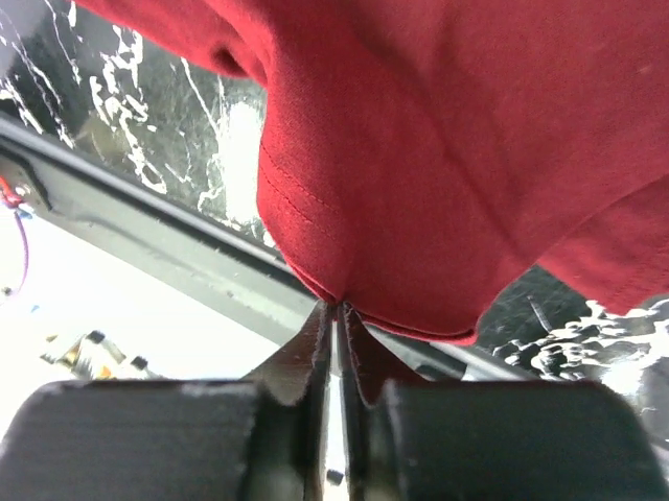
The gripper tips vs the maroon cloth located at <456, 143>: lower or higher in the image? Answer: lower
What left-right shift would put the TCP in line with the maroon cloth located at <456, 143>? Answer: right: 48 millimetres
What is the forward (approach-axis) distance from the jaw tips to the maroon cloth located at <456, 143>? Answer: 54 millimetres
